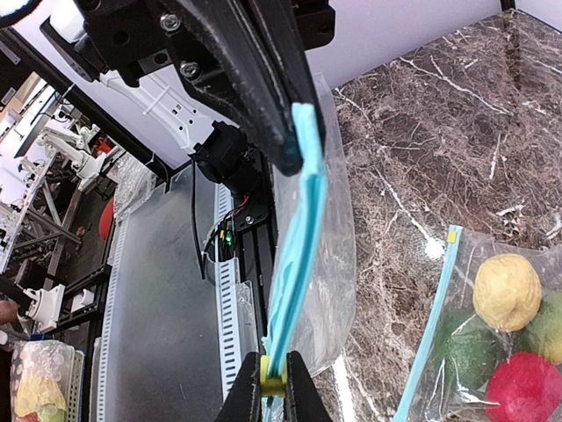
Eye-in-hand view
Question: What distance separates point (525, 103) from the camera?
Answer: I'd say 33.8 cm.

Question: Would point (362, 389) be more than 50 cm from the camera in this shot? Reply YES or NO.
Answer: NO

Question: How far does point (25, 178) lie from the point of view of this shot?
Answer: Around 301.8 cm.

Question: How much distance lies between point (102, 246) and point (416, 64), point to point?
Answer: ~286.3 cm

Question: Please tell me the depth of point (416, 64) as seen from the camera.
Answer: Point (416, 64) sits about 51.2 cm away.

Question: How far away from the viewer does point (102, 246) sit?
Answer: Estimated at 254.6 cm.

